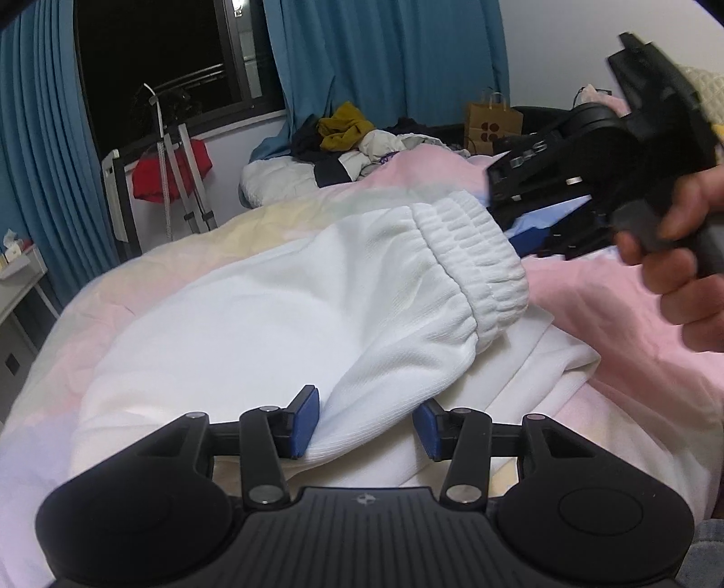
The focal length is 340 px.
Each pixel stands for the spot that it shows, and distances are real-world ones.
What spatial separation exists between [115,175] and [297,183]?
2.350 ft

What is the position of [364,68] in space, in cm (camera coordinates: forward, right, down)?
(147.6, -2.4, -132.8)

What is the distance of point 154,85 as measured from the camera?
126.6cm

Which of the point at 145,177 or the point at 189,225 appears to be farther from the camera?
the point at 189,225

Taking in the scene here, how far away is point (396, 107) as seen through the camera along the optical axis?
166.6 cm

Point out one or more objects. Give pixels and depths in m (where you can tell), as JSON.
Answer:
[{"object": "ribbed elastic waistband", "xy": [471, 253]}, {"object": "white garment", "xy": [254, 316]}, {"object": "red cloth", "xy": [172, 176]}, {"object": "pastel bedspread", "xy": [611, 325]}, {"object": "brown paper bag", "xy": [493, 121], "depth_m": 1.588}]

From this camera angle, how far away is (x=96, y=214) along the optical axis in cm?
125.3

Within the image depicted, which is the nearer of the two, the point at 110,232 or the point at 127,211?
the point at 127,211

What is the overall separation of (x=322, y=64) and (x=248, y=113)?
475 millimetres

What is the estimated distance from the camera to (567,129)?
140 mm

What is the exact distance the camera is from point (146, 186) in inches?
47.90

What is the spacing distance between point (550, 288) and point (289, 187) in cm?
106.1

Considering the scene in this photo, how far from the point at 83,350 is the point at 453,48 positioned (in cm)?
225.9

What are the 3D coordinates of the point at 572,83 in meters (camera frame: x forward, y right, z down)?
(1.356, 1.178, -1.348)

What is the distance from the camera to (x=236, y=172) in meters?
1.550

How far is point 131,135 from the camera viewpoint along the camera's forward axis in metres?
1.341

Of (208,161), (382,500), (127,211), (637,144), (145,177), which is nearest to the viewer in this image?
(382,500)

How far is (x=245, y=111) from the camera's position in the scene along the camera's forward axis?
4.927ft
